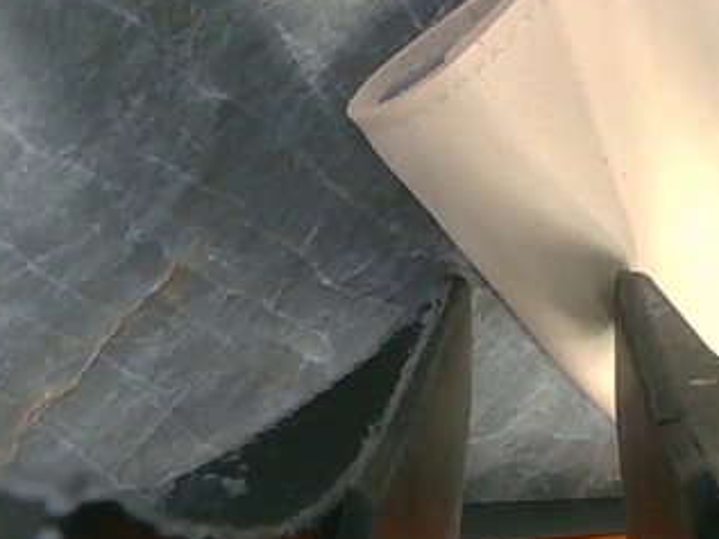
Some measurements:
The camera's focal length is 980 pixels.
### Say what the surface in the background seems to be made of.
It seems to be made of stone, or something made to look like stone.

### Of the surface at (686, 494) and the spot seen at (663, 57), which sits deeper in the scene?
spot seen at (663, 57)

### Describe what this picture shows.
Two gripper fingers are next to a pale, folded item with a stitched edge, above a grey, veined surface.

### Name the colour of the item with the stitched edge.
It is a pale beige or cream colour.

